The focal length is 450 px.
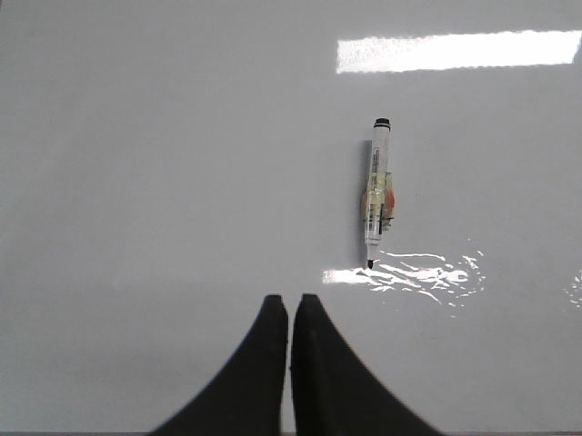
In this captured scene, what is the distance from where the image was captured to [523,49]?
449 mm

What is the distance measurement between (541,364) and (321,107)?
30.4cm

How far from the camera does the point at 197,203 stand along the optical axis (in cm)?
42.0

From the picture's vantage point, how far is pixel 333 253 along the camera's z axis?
16.18 inches

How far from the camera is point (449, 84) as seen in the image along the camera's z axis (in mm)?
443

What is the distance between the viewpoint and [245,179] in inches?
16.72

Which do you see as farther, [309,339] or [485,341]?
[485,341]

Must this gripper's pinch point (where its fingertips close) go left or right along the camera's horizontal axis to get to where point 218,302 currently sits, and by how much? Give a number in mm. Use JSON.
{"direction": "left", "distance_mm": 65}

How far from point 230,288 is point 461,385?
218mm

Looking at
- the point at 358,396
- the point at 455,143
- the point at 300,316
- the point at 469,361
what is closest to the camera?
the point at 358,396

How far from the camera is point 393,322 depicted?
1.312ft

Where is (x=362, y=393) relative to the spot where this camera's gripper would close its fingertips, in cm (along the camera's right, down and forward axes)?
(1.2, -0.2, -4.3)

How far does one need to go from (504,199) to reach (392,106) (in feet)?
0.446

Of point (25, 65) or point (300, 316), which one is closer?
point (300, 316)

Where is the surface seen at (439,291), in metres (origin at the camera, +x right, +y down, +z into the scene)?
(0.133, 0.082, 0.405)

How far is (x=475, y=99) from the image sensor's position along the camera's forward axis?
1.443 feet

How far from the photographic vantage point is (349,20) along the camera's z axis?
17.99 inches

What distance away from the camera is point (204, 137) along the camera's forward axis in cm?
43.3

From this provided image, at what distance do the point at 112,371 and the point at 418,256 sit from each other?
289 millimetres

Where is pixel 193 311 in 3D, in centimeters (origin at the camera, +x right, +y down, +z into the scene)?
(-8.8, 9.9, 40.2)

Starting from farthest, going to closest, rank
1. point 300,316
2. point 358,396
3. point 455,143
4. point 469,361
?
point 455,143, point 469,361, point 300,316, point 358,396

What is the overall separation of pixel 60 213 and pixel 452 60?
0.404 metres

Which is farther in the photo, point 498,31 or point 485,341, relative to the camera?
point 498,31

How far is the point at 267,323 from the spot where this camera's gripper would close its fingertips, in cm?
2.2

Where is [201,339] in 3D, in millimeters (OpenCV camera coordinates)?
(-80, 123, 397)

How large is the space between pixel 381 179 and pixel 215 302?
18.5 cm

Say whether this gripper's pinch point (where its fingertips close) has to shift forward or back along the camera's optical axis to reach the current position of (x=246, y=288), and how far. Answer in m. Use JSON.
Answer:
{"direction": "forward", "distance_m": 0.289}
